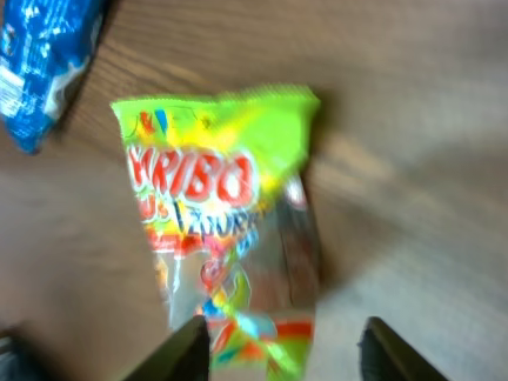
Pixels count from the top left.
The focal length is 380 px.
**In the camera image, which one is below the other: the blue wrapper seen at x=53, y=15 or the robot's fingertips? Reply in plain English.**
The robot's fingertips appear below the blue wrapper seen at x=53, y=15 in the camera image.

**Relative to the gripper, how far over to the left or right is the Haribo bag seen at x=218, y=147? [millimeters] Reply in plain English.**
32 mm to the left, approximately.

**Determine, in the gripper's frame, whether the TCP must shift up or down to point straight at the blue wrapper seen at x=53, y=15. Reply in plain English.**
Move up.

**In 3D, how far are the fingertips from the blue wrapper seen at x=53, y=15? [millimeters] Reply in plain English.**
Distance is 228 mm.

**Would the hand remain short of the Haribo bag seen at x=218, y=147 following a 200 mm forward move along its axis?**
No

